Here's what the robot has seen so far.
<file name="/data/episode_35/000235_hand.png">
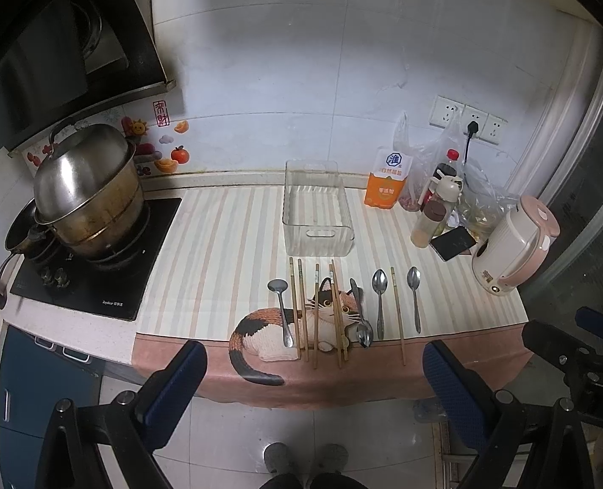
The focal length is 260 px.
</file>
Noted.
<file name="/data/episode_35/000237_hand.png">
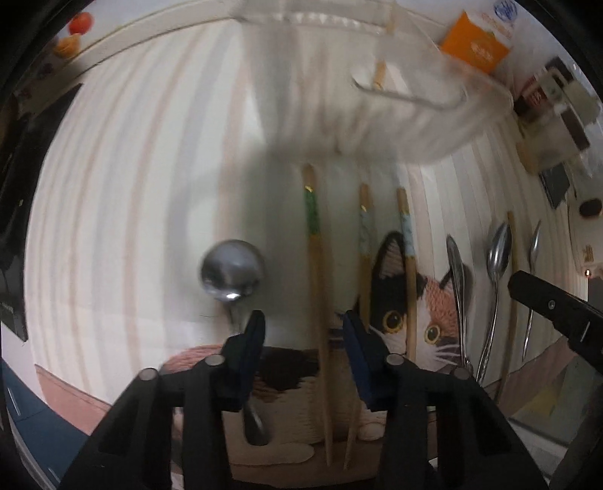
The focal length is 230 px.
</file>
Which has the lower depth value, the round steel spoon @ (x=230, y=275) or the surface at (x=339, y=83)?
The surface at (x=339, y=83).

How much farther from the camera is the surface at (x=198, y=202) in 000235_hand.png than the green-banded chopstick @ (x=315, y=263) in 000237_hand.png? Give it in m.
0.561 m.

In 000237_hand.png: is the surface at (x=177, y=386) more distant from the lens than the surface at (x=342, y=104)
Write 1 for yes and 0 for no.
0

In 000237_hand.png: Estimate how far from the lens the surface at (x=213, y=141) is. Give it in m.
0.154 m.

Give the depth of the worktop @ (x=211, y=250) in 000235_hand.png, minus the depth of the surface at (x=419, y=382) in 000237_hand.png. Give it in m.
0.538 m.

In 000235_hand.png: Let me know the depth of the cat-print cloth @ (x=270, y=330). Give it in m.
0.479 m.

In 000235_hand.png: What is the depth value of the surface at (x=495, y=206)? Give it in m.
0.565 m.

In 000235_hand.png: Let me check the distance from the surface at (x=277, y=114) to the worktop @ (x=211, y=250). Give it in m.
0.377 m.

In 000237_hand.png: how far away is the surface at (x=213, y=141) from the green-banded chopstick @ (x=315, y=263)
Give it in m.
0.122 m.

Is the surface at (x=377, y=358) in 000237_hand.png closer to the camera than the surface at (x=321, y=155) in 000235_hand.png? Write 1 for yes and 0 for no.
1

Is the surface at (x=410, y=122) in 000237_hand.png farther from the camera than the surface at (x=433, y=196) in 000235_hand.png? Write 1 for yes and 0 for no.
0

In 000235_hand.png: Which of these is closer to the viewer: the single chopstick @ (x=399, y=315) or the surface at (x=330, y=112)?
The single chopstick @ (x=399, y=315).

